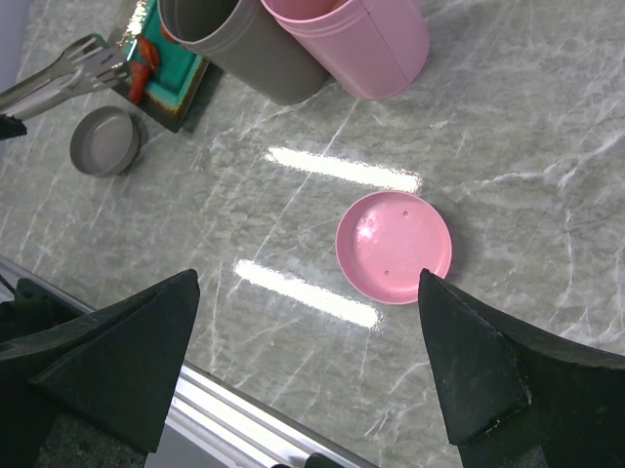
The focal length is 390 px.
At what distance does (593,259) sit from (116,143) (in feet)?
2.03

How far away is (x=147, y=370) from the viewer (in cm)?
10.7

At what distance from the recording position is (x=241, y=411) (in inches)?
18.51

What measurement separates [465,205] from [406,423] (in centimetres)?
22.6

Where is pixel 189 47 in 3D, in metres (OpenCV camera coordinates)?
(-0.112, -0.159, 0.328)

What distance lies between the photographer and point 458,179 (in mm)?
372

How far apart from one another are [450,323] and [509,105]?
12.42 inches

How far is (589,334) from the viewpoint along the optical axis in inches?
12.64

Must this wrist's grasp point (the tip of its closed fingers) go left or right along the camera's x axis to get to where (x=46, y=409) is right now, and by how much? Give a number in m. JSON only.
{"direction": "left", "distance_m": 0.044}

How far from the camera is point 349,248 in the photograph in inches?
15.68

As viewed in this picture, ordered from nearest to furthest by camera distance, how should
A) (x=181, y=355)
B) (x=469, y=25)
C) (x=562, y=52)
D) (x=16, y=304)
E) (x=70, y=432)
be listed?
(x=70, y=432)
(x=181, y=355)
(x=562, y=52)
(x=469, y=25)
(x=16, y=304)

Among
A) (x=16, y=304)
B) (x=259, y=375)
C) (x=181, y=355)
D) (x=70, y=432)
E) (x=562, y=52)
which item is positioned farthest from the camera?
(x=16, y=304)

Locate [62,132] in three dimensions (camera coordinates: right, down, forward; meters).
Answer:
(-0.444, -0.173, 0.656)

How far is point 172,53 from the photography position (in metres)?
0.53

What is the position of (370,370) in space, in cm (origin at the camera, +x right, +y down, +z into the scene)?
(5.3, 14.6, 40.2)

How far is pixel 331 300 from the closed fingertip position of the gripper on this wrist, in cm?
28.2

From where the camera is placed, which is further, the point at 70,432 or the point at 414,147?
the point at 414,147

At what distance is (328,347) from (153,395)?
0.33 m

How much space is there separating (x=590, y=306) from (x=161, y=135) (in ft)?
1.80

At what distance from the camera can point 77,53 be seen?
460mm

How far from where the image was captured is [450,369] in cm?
11.1

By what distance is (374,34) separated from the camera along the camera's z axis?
29.9 cm

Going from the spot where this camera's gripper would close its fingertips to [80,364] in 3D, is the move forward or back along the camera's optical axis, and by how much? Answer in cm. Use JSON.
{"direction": "back", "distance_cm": 7.2}

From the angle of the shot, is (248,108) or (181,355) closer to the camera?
(181,355)

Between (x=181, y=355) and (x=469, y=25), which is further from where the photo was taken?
(x=469, y=25)

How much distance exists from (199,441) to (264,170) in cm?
36.2

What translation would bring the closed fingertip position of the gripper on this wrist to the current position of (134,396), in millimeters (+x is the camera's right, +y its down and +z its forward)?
(-43, 25, -50)
